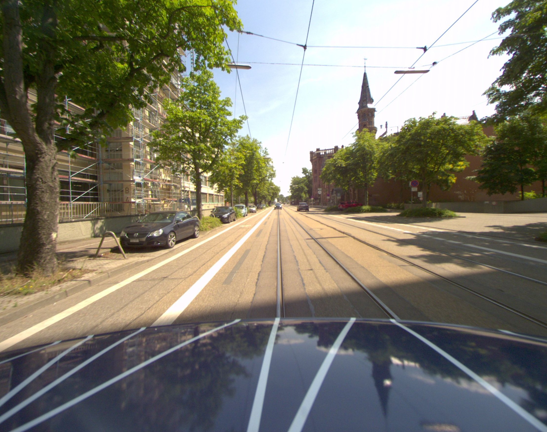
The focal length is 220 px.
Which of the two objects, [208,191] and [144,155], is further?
[208,191]

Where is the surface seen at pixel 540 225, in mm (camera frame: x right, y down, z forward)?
(13562, 473, 11058)

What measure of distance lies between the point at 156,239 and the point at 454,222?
54.9 feet

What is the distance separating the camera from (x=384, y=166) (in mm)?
21242

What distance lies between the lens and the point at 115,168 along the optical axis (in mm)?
22428

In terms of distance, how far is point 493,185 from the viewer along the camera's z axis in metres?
23.5

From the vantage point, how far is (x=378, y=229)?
40.7ft

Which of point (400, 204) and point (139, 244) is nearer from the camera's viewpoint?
point (139, 244)

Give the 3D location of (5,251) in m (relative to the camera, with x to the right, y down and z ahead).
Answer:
(-8.73, 1.13, 7.52)

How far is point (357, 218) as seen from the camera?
21.0 m

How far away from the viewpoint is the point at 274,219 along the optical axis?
852 inches

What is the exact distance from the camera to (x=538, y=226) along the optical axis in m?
10.9

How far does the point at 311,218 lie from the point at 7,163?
22870 millimetres

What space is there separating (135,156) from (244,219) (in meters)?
12.4

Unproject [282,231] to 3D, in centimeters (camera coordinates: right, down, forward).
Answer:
(54, 88, 1269)

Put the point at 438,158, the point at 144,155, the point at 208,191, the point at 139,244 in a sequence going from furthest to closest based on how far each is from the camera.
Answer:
the point at 208,191 → the point at 144,155 → the point at 438,158 → the point at 139,244

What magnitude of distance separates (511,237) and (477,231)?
186 centimetres

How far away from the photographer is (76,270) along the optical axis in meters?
5.75

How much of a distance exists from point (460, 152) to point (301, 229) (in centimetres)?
1454

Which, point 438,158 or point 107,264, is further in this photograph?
point 438,158

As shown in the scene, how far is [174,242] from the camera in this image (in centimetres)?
916

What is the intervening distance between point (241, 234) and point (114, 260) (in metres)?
5.82

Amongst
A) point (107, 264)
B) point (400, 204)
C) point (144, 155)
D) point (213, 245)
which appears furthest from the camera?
point (400, 204)
